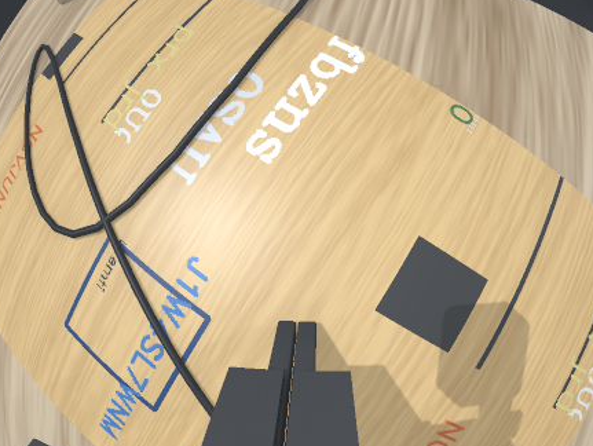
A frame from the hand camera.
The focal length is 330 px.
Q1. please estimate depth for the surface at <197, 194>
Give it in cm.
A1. 14.9 cm

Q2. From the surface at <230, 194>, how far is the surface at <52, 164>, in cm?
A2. 11.9 cm

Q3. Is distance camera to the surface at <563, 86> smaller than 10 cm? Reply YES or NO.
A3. NO

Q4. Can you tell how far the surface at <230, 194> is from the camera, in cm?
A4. 14.8 cm

